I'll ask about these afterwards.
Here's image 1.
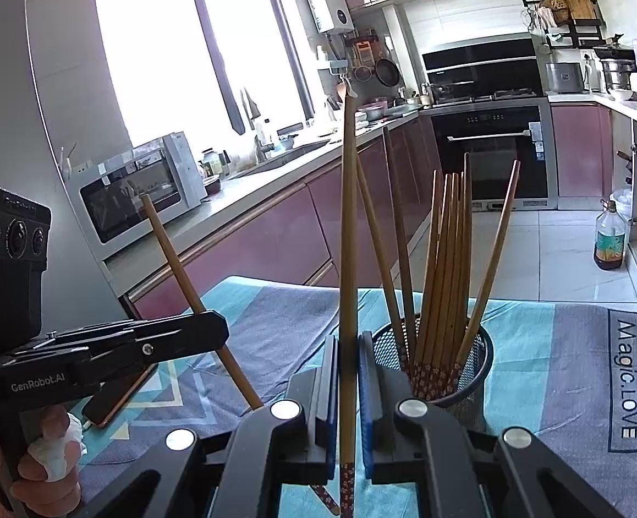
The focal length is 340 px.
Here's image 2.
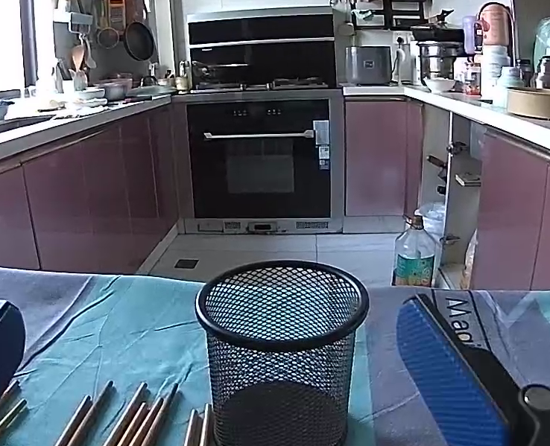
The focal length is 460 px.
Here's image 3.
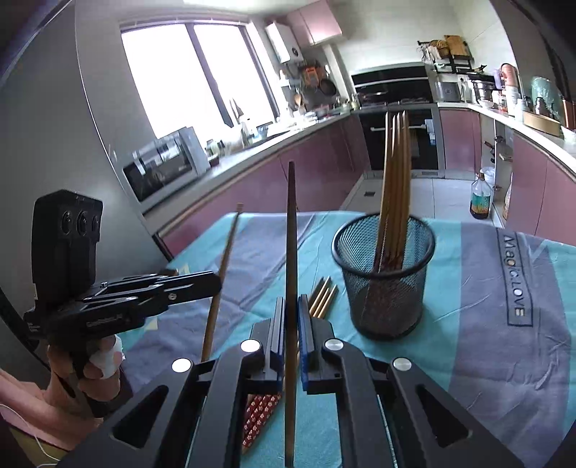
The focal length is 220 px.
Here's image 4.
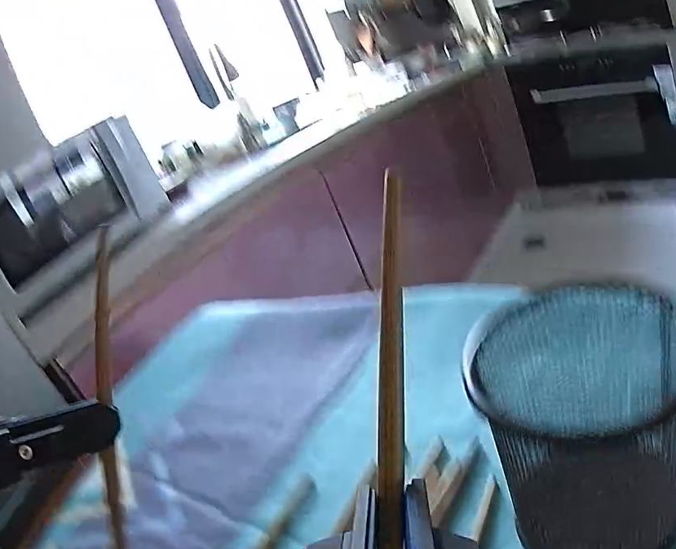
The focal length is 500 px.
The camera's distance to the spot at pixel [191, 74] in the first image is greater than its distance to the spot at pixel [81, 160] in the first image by 0.52 m.
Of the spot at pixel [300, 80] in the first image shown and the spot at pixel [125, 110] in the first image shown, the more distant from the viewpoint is the spot at pixel [300, 80] in the first image shown.
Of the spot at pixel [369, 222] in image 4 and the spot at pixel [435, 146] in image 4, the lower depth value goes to the spot at pixel [369, 222] in image 4.
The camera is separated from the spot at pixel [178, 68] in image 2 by 2.77 m.
